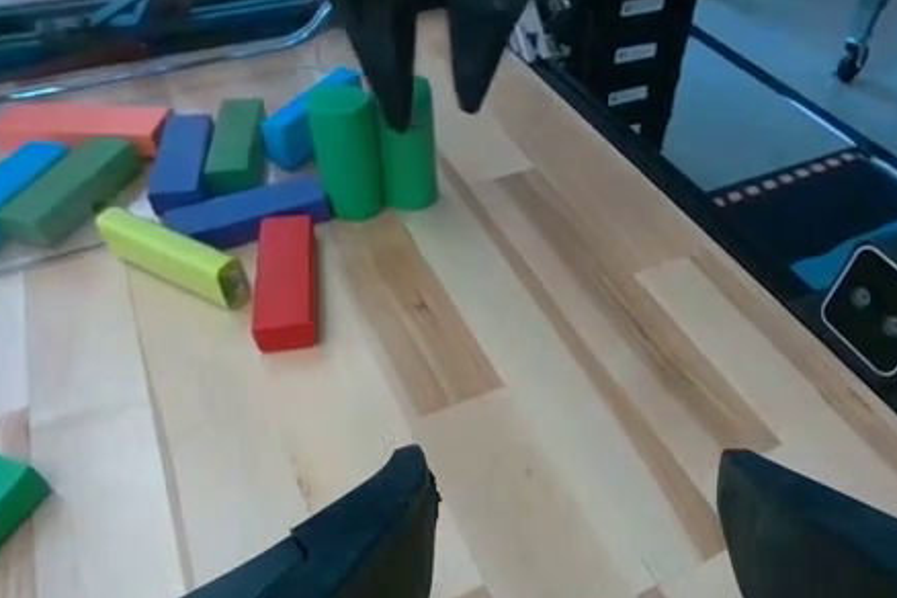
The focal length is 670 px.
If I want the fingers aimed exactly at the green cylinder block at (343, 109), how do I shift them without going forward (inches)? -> left by 3.5 inches / up by 2.5 inches
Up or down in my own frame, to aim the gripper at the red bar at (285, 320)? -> down
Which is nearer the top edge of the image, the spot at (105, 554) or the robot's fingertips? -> the robot's fingertips
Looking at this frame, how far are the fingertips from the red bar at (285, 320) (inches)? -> around 8.0 inches
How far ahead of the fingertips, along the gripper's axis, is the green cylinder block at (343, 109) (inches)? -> around 8.9 inches
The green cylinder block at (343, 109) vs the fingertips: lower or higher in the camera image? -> higher
